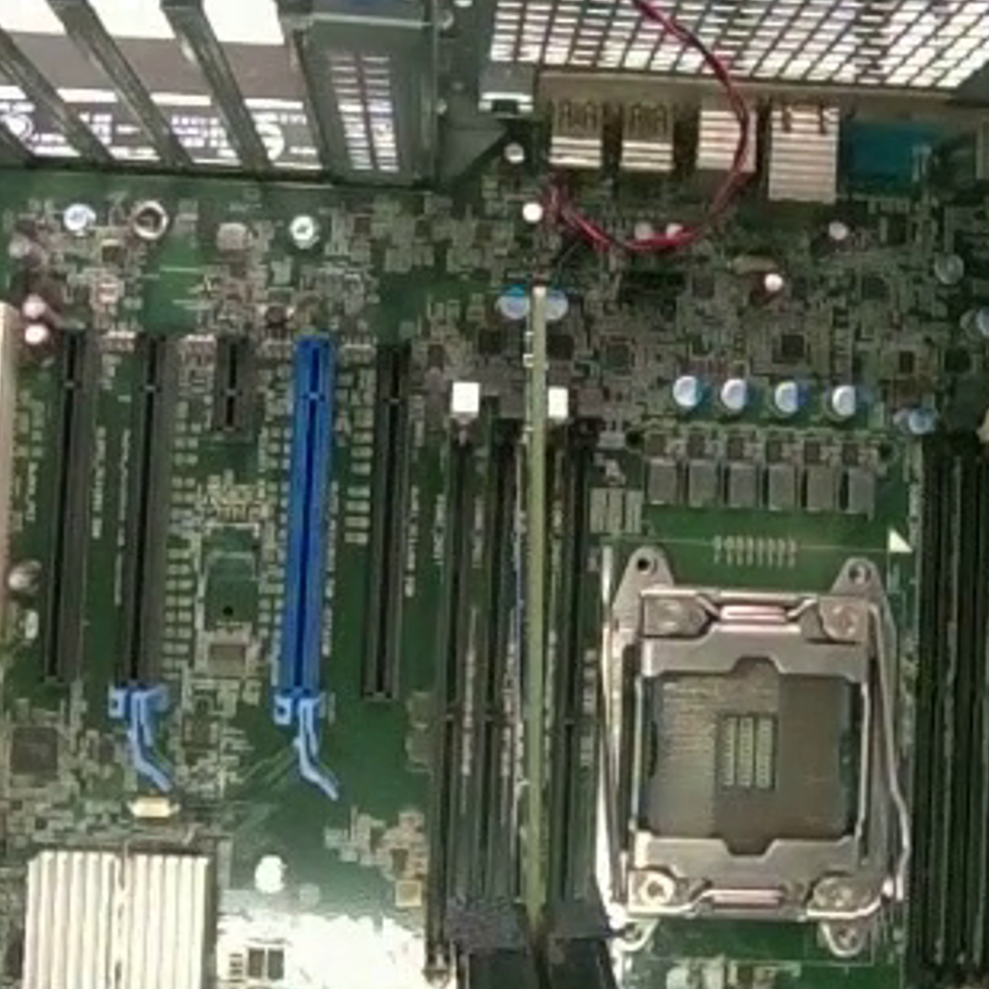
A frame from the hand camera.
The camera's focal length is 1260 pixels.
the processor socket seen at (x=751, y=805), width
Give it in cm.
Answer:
7.3 cm.
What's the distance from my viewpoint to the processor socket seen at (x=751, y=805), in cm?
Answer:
32.3 cm.
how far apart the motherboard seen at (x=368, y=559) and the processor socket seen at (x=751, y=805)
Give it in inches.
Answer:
4.6 in.
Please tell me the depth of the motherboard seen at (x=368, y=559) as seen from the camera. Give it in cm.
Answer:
32.4 cm.
